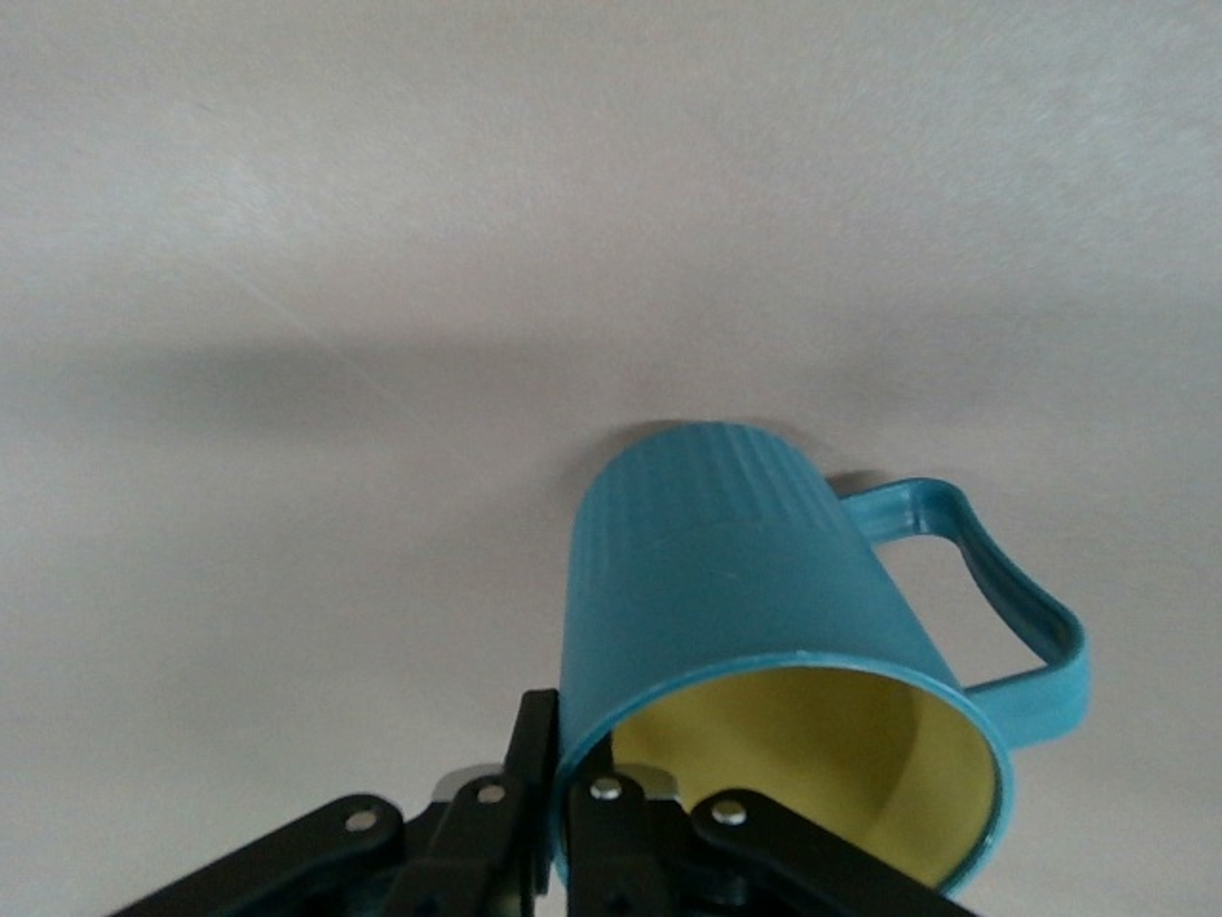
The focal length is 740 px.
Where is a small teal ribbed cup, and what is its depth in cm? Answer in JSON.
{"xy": [749, 650], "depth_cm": 12.3}
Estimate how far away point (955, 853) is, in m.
0.147
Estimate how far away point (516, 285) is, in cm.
20.4
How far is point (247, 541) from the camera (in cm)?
24.4
